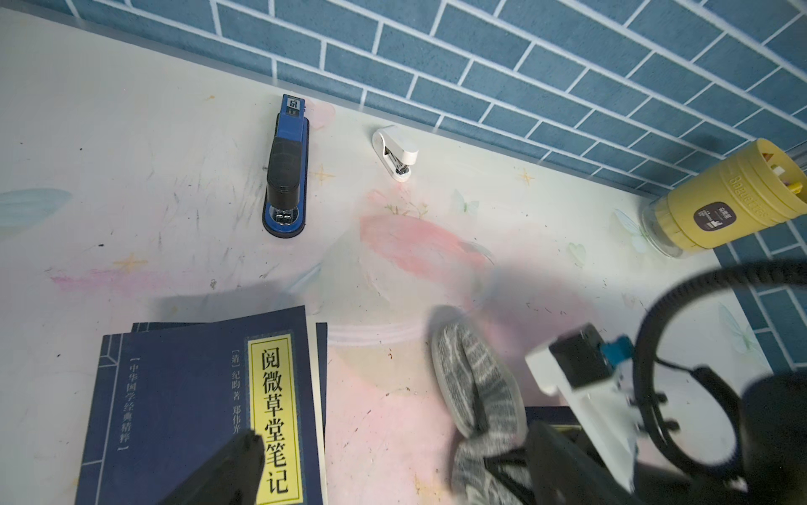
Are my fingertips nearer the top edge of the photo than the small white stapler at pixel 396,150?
no
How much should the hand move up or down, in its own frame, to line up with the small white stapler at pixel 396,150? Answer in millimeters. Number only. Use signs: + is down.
-54
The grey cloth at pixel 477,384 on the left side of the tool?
no
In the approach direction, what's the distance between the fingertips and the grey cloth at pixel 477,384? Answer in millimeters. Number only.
137
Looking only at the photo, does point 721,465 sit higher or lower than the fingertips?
lower
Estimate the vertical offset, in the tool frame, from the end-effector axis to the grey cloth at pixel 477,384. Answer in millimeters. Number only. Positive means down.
132
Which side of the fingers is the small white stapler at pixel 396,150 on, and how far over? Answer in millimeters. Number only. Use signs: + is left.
-2
